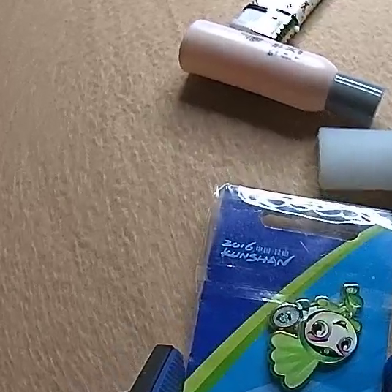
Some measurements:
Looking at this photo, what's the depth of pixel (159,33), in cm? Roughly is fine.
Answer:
18 cm.
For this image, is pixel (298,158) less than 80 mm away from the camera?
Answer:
No.
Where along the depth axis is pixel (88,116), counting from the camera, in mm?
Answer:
169 mm.
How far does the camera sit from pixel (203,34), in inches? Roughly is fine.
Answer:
6 in.
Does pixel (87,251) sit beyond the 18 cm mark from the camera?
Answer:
No.
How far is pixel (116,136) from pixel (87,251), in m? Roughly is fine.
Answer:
0.04 m.
